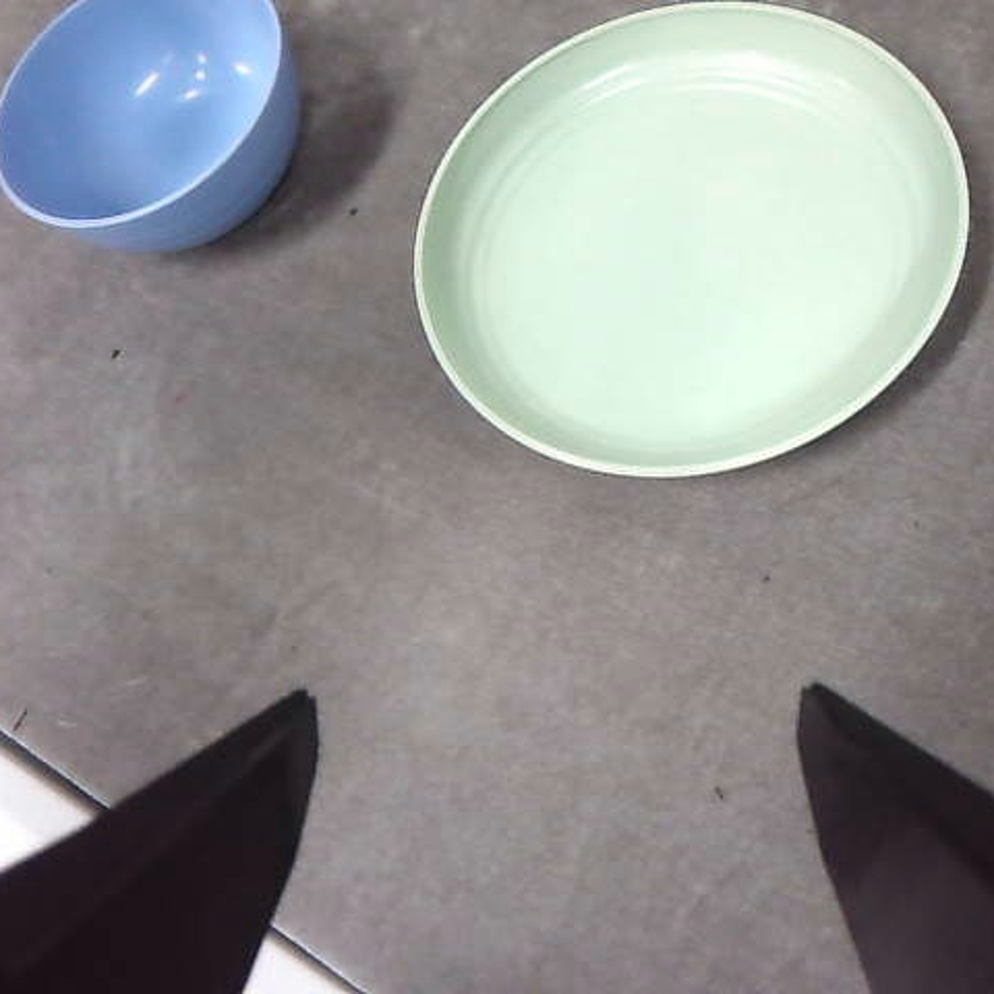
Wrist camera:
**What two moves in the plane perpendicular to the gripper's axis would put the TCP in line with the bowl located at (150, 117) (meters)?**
left 0.195m, then up 0.078m

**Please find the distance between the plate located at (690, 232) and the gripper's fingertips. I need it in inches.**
11.0in

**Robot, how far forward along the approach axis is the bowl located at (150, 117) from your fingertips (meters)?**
0.380m

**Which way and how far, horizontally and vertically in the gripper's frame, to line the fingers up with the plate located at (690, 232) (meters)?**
right 0.052m, then up 0.035m

